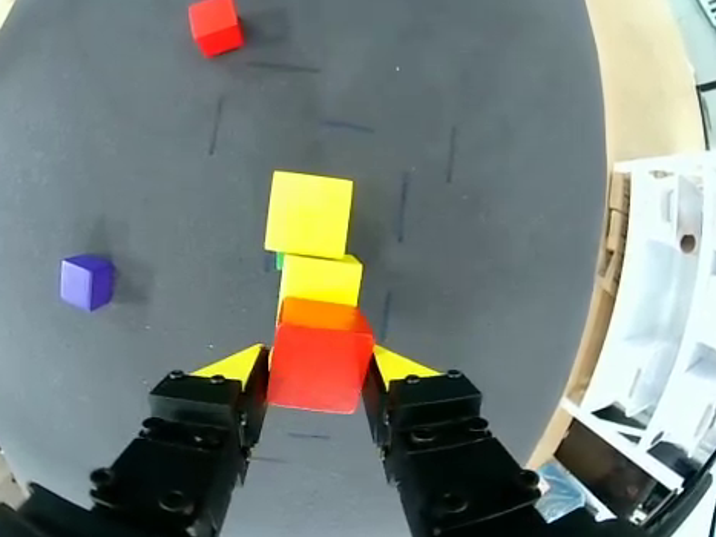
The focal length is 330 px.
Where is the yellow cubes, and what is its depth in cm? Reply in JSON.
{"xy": [310, 214], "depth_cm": 11.9}
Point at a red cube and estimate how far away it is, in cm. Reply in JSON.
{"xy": [313, 352], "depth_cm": 8.8}
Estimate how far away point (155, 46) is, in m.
0.192
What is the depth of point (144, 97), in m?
0.194
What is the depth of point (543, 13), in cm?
20.3
